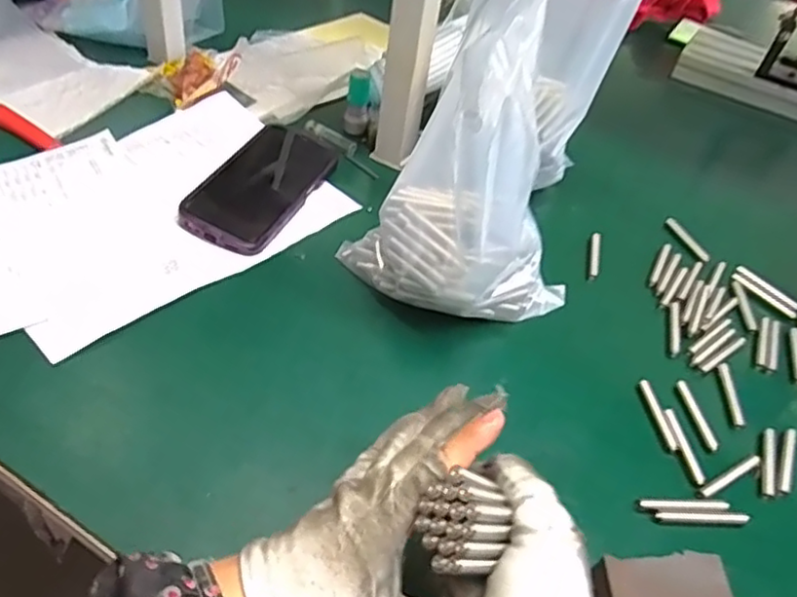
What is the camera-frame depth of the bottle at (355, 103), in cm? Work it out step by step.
Edges: (359, 69), (354, 137)
Actual span across the line of sight: about 6.8 cm
Span in pixels = sqrt((359 - 354)^2 + (137 - 69)^2) = 68 px
Focal length: about 650 px
Distance = focal length * actual span / span in pixels = 650 * 6.8 / 68 = 65.0 cm
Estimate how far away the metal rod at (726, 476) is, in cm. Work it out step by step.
Edges: (700, 496), (760, 457)
Actual span across the line of sight: about 4.7 cm
Span in pixels = sqrt((760 - 700)^2 + (496 - 457)^2) = 72 px
Distance = focal length * actual span / span in pixels = 650 * 4.7 / 72 = 42.4 cm
